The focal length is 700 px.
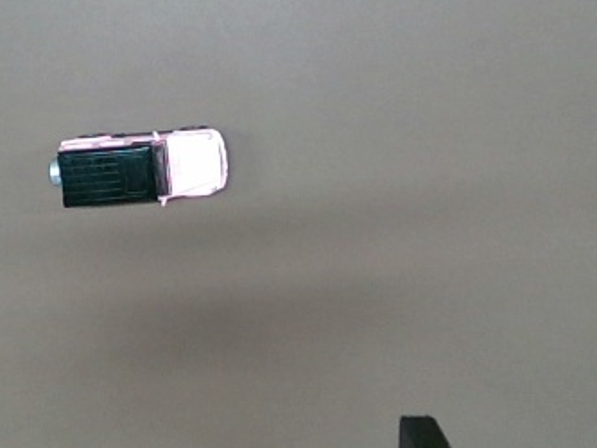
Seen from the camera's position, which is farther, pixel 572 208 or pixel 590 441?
pixel 590 441

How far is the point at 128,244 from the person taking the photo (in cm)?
55.6

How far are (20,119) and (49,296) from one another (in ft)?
0.48

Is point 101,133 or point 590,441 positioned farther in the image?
point 590,441

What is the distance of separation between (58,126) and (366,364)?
0.32 meters

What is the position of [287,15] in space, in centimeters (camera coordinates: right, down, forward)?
(-0.9, -15.9, 52.0)

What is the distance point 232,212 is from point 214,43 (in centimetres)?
13.3

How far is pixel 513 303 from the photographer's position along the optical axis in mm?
589

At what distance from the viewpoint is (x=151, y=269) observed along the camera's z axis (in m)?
0.56

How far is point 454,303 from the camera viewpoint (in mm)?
586

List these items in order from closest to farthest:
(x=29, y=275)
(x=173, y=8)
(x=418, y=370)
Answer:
(x=173, y=8) < (x=29, y=275) < (x=418, y=370)

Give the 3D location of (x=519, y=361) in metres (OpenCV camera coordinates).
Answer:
(0.181, 0.112, 0.602)

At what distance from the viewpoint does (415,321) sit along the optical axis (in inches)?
23.12

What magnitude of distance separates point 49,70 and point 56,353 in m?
0.23

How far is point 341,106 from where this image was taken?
540mm

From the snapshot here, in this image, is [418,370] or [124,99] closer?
[124,99]

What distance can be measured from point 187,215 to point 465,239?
224mm

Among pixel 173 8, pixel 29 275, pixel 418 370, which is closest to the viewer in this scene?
pixel 173 8

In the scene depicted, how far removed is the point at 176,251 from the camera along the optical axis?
1.836 ft

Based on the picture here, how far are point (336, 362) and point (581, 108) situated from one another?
0.924ft

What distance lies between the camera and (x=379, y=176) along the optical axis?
55.6 cm

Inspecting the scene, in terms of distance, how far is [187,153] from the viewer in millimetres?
516

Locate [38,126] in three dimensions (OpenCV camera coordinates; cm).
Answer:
(-20.5, -7.7, 52.7)
